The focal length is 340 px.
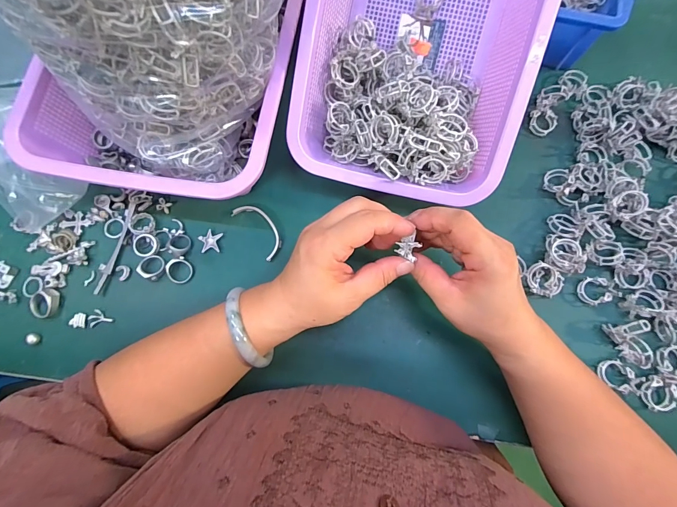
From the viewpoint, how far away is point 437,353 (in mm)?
329

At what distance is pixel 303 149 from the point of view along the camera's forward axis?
314 millimetres

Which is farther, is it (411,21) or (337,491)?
(411,21)

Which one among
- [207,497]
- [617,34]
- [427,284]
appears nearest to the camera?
[207,497]

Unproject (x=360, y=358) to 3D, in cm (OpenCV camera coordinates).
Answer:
(2.1, 10.0, 32.8)

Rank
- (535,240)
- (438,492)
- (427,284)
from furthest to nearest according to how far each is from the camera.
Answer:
(535,240)
(427,284)
(438,492)

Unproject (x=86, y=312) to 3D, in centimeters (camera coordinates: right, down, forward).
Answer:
(-24.4, 5.7, 33.6)

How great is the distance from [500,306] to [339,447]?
14.5 cm

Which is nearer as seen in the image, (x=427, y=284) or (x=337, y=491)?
(x=337, y=491)

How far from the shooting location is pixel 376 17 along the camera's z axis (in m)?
0.343

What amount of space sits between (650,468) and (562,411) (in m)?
0.071

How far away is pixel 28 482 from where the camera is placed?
20.3cm

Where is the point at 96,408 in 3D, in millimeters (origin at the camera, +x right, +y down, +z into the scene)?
(-168, 107, 241)

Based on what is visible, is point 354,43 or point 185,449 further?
point 354,43

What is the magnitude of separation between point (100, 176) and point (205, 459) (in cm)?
23.8

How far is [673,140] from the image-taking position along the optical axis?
350 mm

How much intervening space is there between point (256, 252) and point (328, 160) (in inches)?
4.57

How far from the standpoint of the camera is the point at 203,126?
295 mm

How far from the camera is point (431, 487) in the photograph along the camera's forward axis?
21.6 cm

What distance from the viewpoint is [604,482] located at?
0.246 m

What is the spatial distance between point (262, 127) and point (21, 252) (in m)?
0.283

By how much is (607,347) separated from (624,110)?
251mm

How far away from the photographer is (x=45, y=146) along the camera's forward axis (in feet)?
1.032
